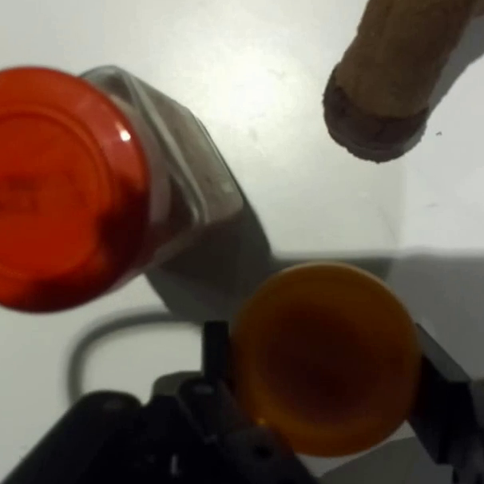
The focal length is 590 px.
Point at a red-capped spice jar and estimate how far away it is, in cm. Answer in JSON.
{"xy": [78, 184], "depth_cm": 9.9}
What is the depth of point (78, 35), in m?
0.205
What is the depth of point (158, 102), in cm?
14.0
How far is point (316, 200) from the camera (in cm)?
19.9
